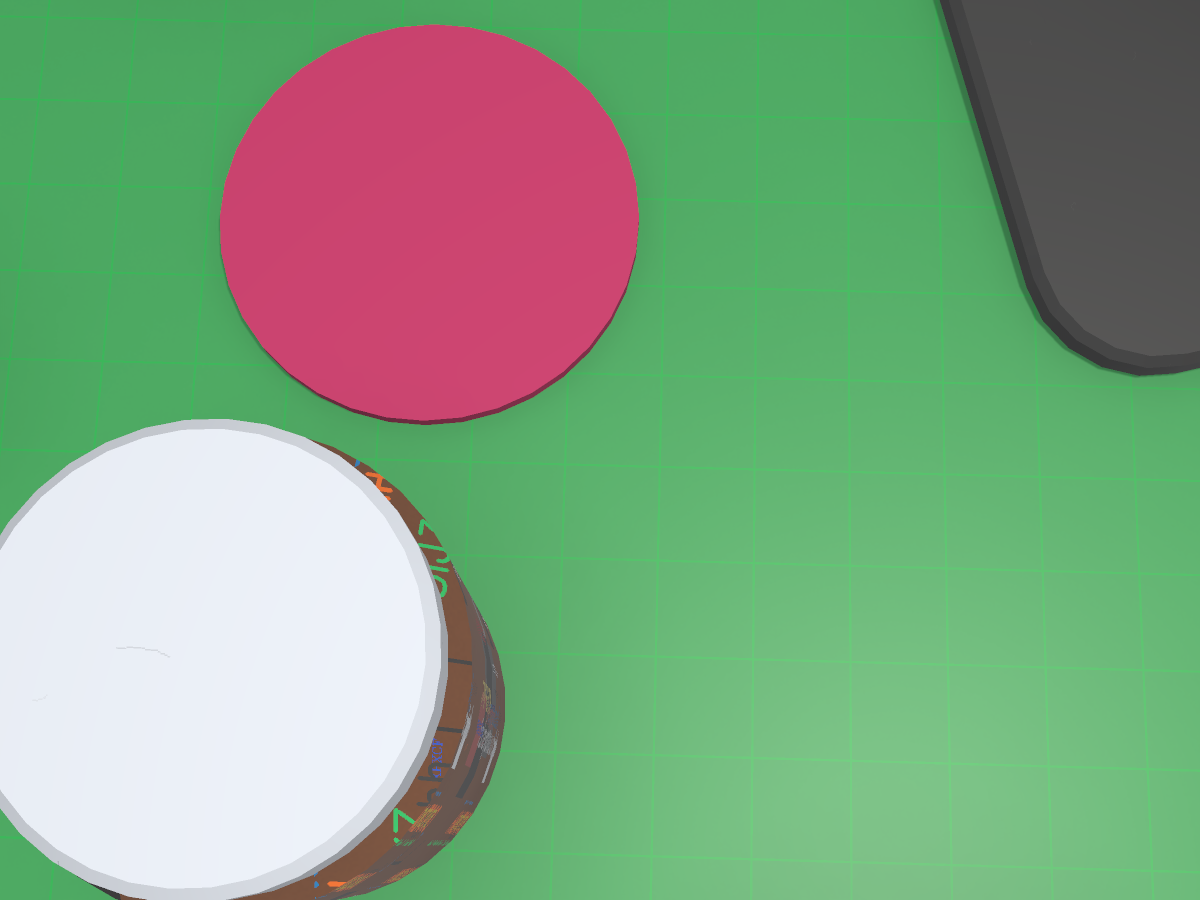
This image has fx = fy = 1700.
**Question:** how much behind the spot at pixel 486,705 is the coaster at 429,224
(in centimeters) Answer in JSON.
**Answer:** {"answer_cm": 7.5}

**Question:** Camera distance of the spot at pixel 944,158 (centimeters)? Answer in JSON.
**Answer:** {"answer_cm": 37.4}

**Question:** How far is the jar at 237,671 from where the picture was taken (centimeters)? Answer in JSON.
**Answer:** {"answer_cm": 24.0}

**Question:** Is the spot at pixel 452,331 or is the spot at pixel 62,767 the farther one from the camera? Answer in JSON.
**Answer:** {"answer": "spot at pixel 452,331"}

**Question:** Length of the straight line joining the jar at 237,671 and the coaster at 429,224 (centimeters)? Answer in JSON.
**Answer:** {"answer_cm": 15.0}

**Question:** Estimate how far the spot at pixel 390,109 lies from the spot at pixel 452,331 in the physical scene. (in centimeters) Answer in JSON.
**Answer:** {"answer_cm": 5.3}

